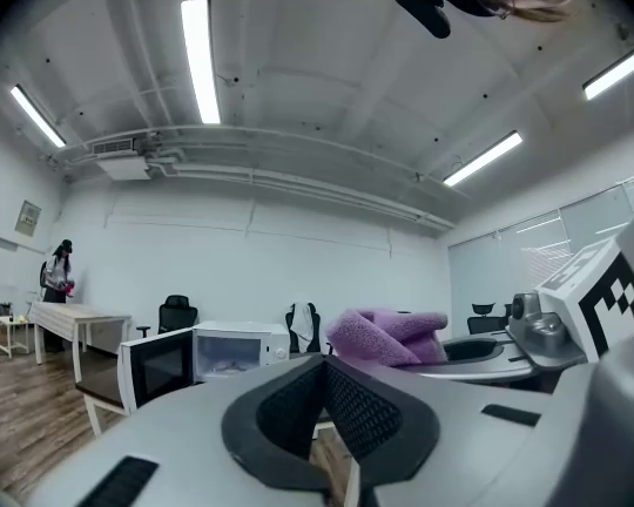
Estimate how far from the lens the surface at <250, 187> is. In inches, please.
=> around 109.9 inches
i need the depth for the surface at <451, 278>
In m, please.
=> around 3.008 meters
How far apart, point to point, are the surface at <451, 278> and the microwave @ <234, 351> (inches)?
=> around 150.5 inches
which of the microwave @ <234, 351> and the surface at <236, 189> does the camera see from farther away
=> the surface at <236, 189>
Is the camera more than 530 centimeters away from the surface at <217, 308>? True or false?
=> false
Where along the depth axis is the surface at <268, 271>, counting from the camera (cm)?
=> around 249.1 centimeters
